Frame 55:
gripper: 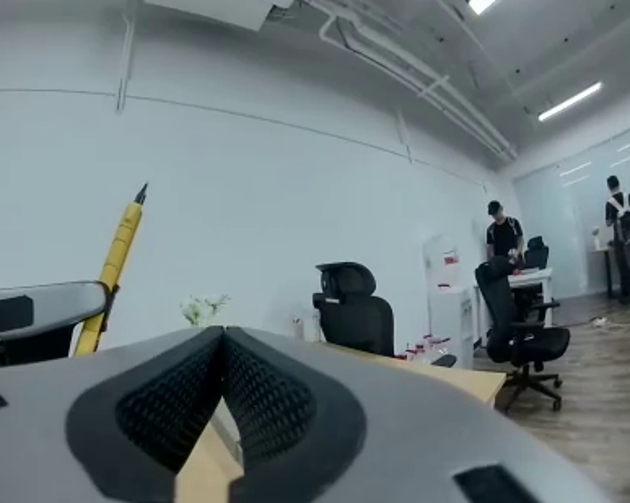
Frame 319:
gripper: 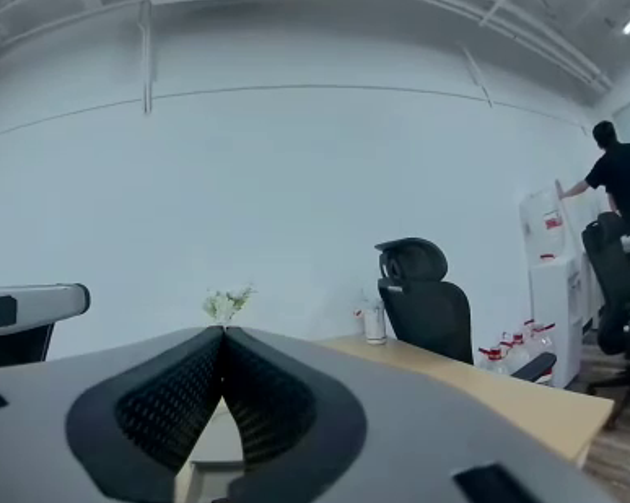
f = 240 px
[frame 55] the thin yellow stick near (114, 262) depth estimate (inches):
5.6
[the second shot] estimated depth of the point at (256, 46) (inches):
48.8
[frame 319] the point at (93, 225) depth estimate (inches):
34.6
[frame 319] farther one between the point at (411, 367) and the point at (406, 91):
point at (406, 91)
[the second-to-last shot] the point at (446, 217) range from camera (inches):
110.0
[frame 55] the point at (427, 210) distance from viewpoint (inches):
99.5
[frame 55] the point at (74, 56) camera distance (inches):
26.6
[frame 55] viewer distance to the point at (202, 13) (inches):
41.7
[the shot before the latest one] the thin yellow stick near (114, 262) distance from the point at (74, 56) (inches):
68.5
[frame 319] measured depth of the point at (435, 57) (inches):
66.4
